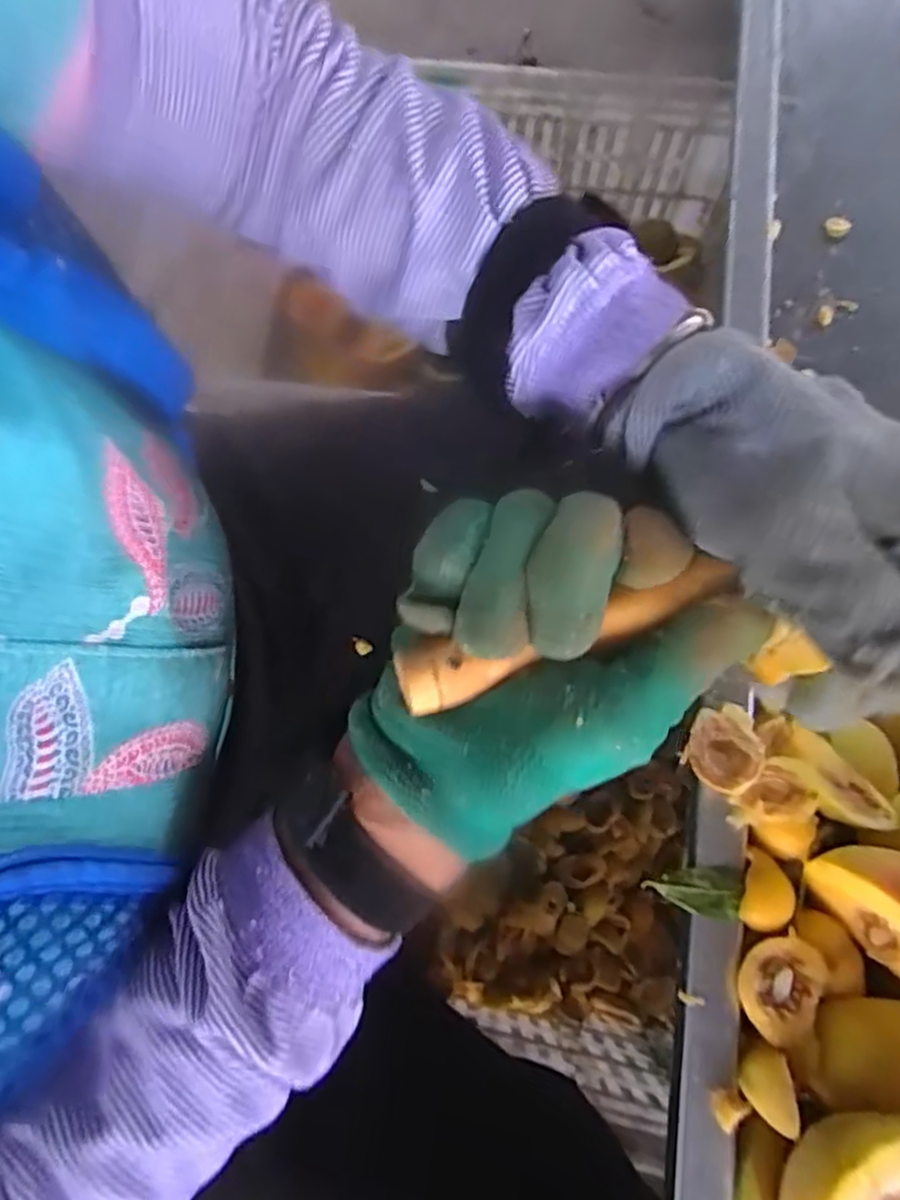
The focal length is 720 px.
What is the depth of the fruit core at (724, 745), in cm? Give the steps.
Edge pixels: (725, 704), (725, 797)
Physical size ≈ 3.9 cm
Size in the image = 797 - 704 = 93 px
Depth = focal length · physical size / size in the image = 720 · 3.9 / 93 = 30.2 cm
